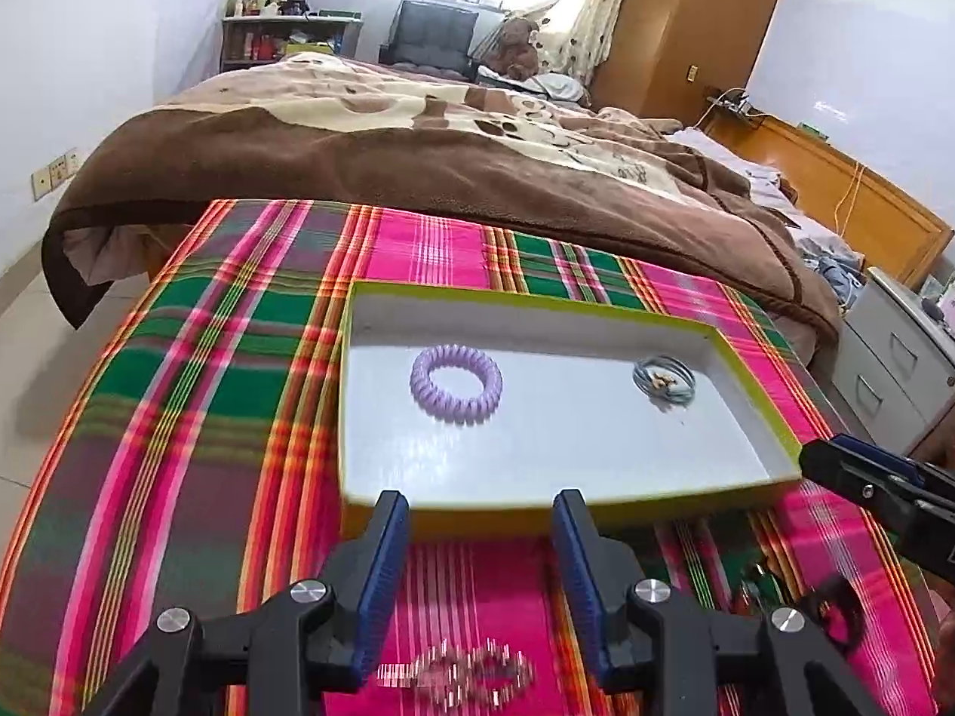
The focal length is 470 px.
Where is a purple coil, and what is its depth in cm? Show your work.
Position in the image: (441, 404)
Edge pixels: (410, 376), (500, 390)
Apparent span = √((500 − 410)² + (390 − 376)²) = 91 px
Real span ≈ 5.1 cm
Depth = focal length × real span / apparent span = 470 × 5.1 / 91 = 26.3 cm
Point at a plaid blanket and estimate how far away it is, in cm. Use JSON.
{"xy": [185, 482], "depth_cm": 17.5}
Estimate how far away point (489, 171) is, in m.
0.748
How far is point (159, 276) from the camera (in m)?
0.270
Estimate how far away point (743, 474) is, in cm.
27.1
